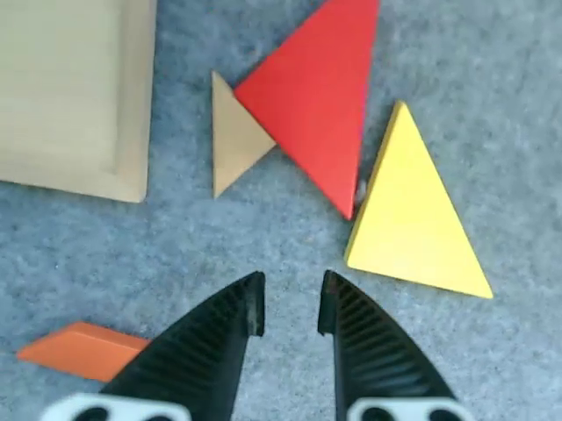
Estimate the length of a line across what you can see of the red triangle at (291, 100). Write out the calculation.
True size ≈ 4.9 cm
Edges: (235, 94), (365, 109)
Size in pixels = sqrt((365 - 235)^2 + (109 - 94)^2) = 131 px
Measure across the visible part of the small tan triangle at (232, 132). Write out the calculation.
True size ≈ 2.0 cm
Edges: (212, 133), (266, 132)
Size in pixels = sqrt((266 - 212)^2 + (133 - 132)^2) = 54 px
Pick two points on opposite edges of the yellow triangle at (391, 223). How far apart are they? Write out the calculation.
True size ≈ 4.6 cm
Edges: (346, 244), (448, 197)
Size in pixels = sqrt((448 - 346)^2 + (244 - 197)^2) = 112 px
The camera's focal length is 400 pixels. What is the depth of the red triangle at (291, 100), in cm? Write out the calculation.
Distance = focal length * true size / size in pixels = 400 * 4.9 / 131 = 15.0 cm
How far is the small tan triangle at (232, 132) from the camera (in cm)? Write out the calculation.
Distance = focal length * true size / size in pixels = 400 * 2.0 / 54 = 14.8 cm
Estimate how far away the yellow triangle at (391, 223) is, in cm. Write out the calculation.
Distance = focal length * true size / size in pixels = 400 * 4.6 / 112 = 16.4 cm
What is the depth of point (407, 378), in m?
0.082
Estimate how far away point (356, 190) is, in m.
0.163
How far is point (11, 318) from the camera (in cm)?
19.1
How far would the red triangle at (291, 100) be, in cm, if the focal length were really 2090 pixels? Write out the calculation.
Distance = focal length * true size / size in pixels = 2090 * 4.9 / 131 = 78.2 cm
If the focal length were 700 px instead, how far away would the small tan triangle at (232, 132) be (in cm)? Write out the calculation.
Distance = focal length * true size / size in pixels = 700 * 2.0 / 54 = 25.9 cm
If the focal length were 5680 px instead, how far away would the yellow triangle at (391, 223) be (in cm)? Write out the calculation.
Distance = focal length * true size / size in pixels = 5680 * 4.6 / 112 = 233.3 cm
